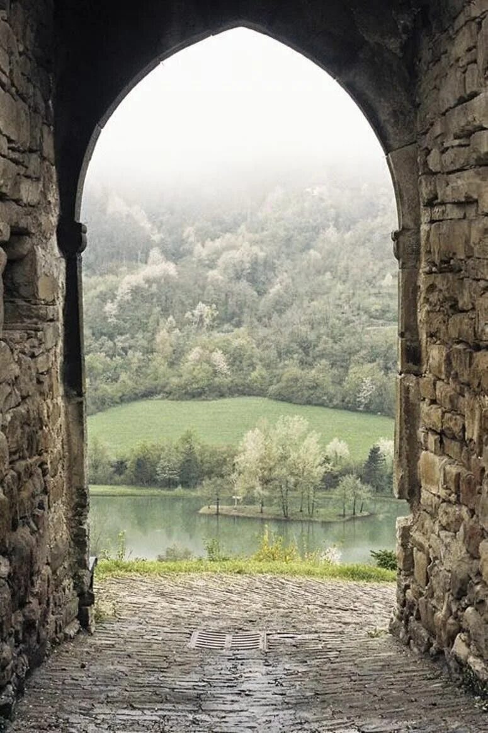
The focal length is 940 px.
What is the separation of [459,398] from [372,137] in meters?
18.5

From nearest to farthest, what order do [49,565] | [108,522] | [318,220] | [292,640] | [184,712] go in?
[184,712]
[49,565]
[292,640]
[108,522]
[318,220]

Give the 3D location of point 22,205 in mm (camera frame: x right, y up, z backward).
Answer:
(-1059, 772, -4500)

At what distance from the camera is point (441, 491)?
5.01m

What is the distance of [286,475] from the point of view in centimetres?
1755

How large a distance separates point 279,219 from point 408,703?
1823 cm

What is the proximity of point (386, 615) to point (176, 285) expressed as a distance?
14.1 metres

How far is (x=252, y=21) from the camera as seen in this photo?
239 inches

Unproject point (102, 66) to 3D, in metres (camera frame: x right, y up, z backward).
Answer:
(-0.90, 1.91, -5.98)

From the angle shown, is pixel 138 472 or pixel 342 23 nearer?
pixel 342 23

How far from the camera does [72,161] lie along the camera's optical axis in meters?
5.98

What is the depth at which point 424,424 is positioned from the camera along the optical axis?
5406 mm

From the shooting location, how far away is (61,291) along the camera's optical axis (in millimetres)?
5652

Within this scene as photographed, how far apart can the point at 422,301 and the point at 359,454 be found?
40.8ft

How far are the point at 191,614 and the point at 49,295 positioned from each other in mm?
3005

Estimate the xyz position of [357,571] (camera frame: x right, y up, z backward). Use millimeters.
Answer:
(1110, -1993, -9148)

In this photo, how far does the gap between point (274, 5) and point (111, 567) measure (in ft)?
17.6

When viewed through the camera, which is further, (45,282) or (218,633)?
(218,633)

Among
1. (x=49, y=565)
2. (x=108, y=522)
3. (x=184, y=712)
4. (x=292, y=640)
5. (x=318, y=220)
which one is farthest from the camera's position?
(x=318, y=220)

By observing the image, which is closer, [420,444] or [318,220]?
[420,444]

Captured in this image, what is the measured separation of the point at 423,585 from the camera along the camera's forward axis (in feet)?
17.6

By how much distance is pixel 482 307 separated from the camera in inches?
169

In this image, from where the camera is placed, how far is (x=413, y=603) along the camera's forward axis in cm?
559
